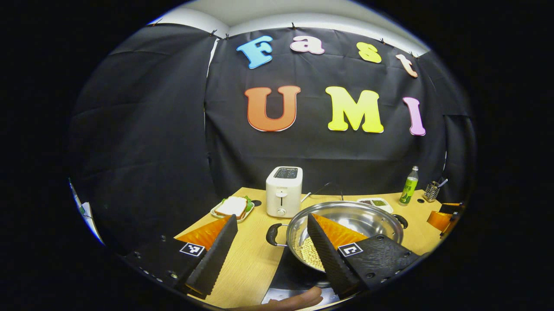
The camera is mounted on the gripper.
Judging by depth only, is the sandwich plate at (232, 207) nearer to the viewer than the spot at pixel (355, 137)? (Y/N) Y.
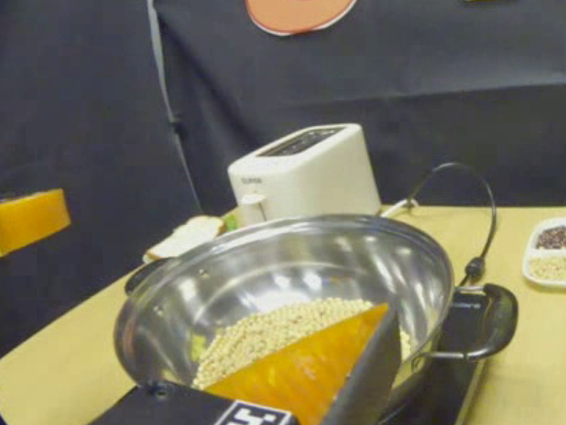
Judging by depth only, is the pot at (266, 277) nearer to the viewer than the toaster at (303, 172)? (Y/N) Y.
